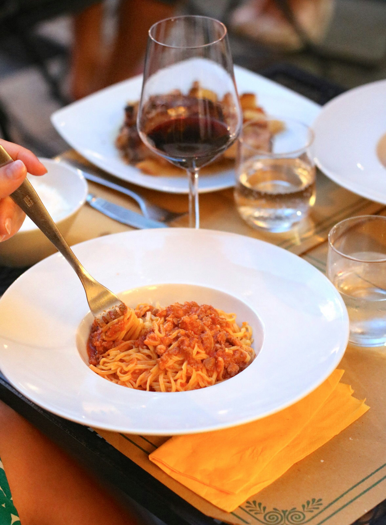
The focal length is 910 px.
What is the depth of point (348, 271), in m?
0.758
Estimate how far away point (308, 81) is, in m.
1.123
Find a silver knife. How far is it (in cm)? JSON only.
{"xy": [123, 213], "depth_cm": 88.7}
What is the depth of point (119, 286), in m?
0.762
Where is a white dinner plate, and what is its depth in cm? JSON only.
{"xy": [107, 118], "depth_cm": 102.6}
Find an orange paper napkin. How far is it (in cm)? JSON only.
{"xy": [258, 445], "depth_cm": 65.9}
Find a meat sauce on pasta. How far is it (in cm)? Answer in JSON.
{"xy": [171, 347], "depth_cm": 69.9}
